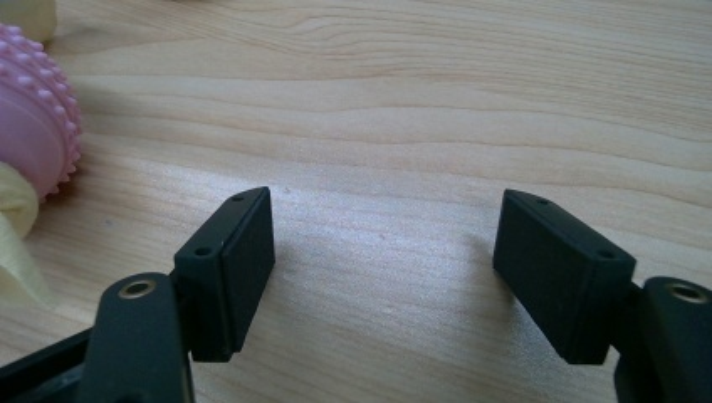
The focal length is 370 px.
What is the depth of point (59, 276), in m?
0.101
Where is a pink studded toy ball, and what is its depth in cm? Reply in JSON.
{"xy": [37, 103], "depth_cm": 8.9}
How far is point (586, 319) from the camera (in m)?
0.065
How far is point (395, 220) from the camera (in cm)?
10.9
